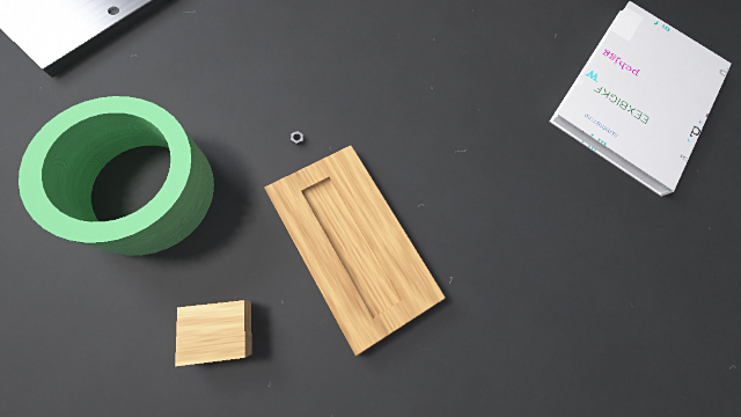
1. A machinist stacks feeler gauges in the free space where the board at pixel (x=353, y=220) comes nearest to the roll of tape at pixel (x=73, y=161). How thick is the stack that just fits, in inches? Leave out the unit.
1.6
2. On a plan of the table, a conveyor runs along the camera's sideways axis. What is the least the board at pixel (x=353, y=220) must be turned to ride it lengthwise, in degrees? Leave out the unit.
59
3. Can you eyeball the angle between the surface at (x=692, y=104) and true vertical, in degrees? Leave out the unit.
90
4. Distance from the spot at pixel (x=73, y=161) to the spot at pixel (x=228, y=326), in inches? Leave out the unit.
6.3
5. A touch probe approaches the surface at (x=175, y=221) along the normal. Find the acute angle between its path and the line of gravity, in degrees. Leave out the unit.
90
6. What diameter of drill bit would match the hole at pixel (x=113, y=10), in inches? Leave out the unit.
0.4
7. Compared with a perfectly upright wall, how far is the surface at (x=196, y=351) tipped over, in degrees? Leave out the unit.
90
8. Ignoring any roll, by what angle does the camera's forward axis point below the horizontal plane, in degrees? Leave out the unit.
72
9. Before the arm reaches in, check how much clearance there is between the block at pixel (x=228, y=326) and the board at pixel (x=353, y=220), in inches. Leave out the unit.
1.8
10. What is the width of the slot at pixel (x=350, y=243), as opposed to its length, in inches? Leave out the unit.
1.0
